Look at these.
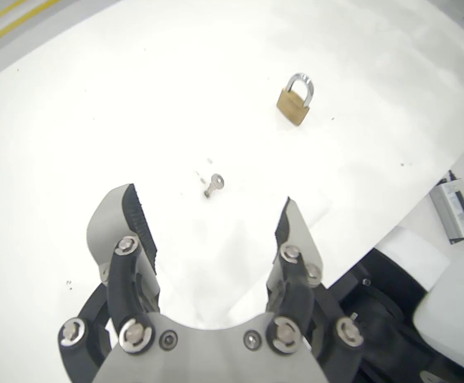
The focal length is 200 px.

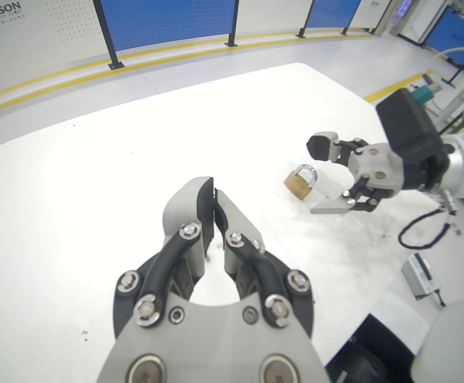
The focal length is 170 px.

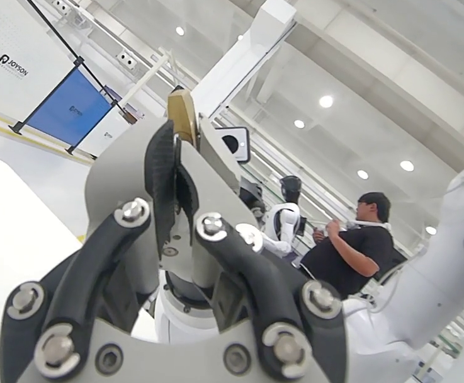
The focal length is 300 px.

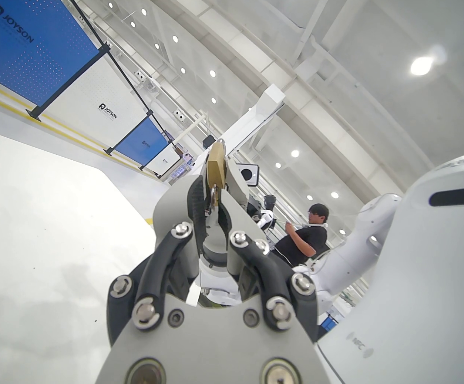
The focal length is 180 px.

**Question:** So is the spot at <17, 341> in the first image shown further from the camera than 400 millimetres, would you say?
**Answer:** no

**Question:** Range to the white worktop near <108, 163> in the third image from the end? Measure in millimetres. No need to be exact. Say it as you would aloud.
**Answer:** three hundred fourteen millimetres

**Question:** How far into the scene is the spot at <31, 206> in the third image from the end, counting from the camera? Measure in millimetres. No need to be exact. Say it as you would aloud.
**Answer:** two hundred fifty-eight millimetres

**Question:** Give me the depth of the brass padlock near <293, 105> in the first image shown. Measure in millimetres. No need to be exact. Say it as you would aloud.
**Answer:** two hundred sixty-five millimetres

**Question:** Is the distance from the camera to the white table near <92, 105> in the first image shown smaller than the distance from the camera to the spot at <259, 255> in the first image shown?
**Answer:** no

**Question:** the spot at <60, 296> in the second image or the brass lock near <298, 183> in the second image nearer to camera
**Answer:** the spot at <60, 296> in the second image

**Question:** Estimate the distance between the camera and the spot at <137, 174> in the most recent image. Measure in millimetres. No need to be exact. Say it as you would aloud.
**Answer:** three thousand four hundred eighty-two millimetres

